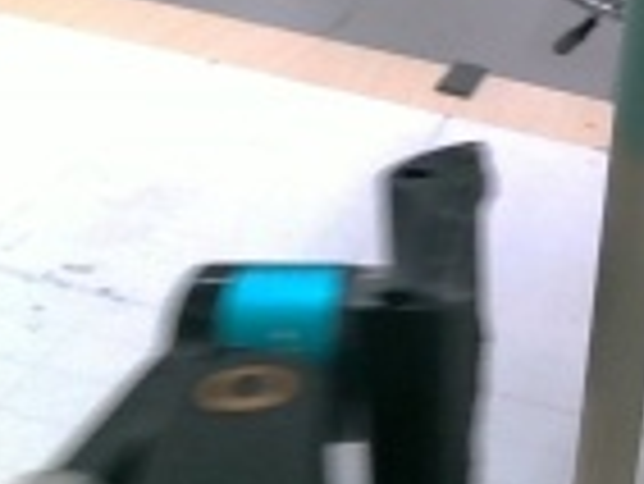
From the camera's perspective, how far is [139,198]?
424 mm

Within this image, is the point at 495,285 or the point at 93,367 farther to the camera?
the point at 495,285

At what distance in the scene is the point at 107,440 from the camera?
0.250ft

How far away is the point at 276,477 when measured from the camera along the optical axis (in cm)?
6.4

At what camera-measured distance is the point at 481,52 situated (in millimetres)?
2229

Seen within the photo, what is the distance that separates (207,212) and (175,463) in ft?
1.16

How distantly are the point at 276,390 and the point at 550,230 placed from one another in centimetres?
36.1

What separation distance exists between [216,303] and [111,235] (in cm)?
31.9

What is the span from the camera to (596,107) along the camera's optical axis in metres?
0.55

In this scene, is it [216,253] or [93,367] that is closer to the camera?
[93,367]

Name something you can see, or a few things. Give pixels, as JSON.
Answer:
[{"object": "spatula", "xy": [637, 271]}]

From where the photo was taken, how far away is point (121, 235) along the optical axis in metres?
0.40

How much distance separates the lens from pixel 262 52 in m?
0.56

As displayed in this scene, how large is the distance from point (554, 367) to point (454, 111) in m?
0.22

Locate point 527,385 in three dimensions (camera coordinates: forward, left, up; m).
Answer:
(0.336, -0.070, -0.049)

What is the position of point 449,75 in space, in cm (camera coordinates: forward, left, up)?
(57.3, -7.5, 9.7)

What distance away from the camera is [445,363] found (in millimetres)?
83
